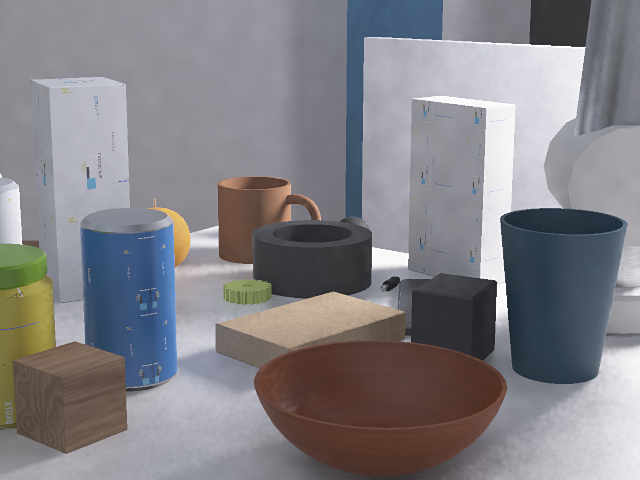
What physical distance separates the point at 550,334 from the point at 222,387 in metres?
0.240

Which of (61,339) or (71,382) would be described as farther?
(61,339)

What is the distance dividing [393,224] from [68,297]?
633mm

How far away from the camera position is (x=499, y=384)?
0.721 metres

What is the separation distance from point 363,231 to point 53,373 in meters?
0.452

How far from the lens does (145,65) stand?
3.668 metres

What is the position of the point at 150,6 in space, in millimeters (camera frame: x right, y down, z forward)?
(-528, -727, 3624)

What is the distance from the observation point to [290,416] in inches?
26.25

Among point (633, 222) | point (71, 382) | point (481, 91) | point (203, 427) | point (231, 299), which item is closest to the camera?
point (71, 382)

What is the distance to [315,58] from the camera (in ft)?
11.932

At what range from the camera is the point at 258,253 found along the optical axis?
108.4cm

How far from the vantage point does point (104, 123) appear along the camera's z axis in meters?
1.027

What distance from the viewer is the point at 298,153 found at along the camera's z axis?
146.06 inches

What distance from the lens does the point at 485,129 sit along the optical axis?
3.472 feet

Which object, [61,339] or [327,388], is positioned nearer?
[327,388]

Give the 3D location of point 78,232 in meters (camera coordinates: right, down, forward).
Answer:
(-0.215, -0.007, 1.038)

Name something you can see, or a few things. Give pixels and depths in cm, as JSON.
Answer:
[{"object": "can", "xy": [131, 291], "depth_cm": 81.2}, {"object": "bowl", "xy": [380, 401], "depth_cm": 77.9}]

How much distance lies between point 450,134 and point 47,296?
464 millimetres
